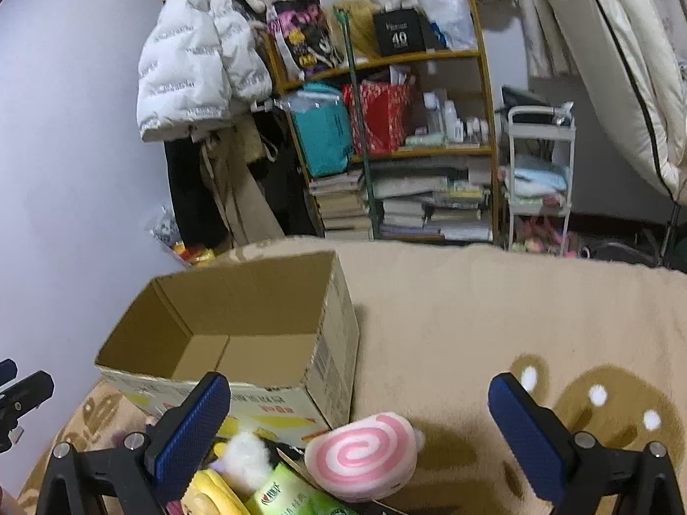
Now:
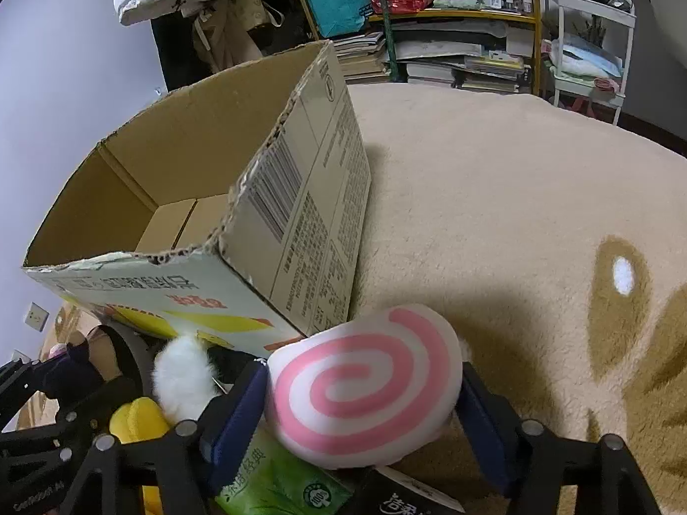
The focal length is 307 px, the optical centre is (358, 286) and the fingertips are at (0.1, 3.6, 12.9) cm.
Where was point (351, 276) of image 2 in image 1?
[350, 398]
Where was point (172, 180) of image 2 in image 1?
[212, 320]
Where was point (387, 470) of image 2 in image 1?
[378, 502]
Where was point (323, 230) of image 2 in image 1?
[337, 373]
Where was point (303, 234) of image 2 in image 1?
[330, 377]
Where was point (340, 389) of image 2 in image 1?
[353, 454]
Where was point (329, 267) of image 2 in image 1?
[340, 393]
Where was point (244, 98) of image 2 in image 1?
[280, 283]
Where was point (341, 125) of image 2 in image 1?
[343, 308]
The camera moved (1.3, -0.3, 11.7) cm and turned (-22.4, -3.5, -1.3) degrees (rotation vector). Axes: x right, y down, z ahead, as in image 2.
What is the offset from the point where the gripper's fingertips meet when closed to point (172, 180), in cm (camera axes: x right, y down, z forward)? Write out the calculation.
In image 1: (212, 320)
Lens distortion: too large to triangulate
Estimated depth ≈ 23.9 cm
Right of the camera ≈ -17.7 cm
Down from the camera ≈ -10.1 cm
From the fingertips = (right, down, depth) - fingertips = (-17.7, -10.1, 23.9) - (0.1, 3.6, 12.9) = (-17.8, -13.7, 11.0) cm
Between the fingers? no
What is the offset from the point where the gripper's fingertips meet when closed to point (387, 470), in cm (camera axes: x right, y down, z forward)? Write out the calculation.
In image 1: (378, 502)
Lens distortion: too large to triangulate
Estimated depth ≈ 11.7 cm
Right of the camera ≈ 1.3 cm
Down from the camera ≈ 8.0 cm
From the fingertips = (right, down, depth) - fingertips = (1.3, 8.0, 11.7) - (0.1, 3.6, 12.9) = (1.2, 4.4, -1.2) cm
Between the fingers? no
